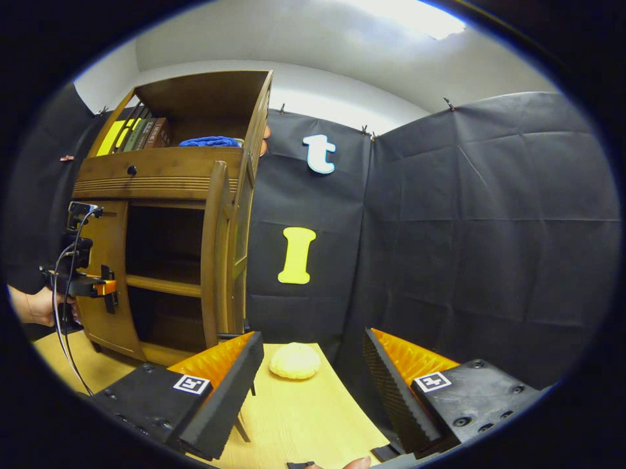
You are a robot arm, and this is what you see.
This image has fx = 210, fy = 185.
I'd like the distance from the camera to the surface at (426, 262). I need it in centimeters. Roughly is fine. 77 centimetres
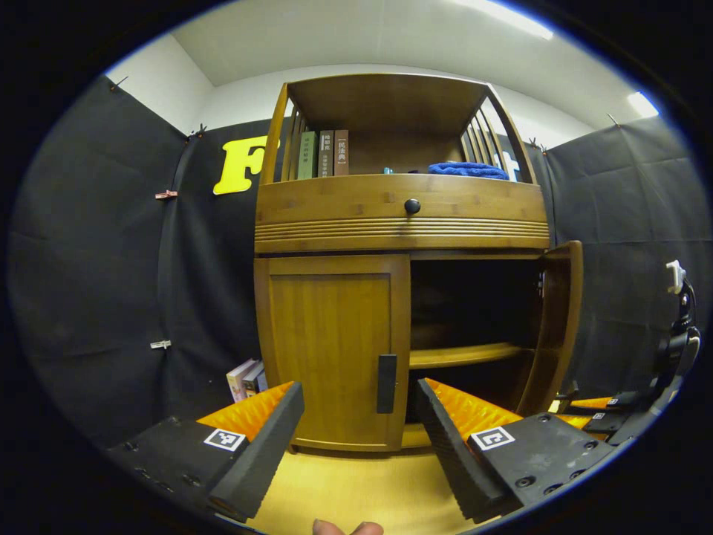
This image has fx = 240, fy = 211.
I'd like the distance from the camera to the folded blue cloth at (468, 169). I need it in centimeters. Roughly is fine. 44 centimetres
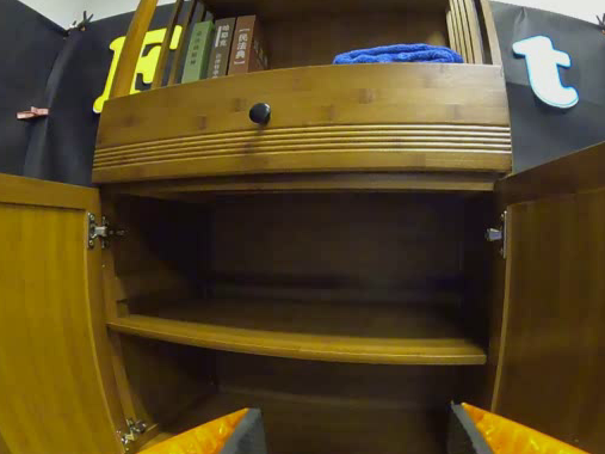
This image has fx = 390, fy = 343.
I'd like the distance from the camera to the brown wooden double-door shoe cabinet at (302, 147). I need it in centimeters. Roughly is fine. 43 centimetres
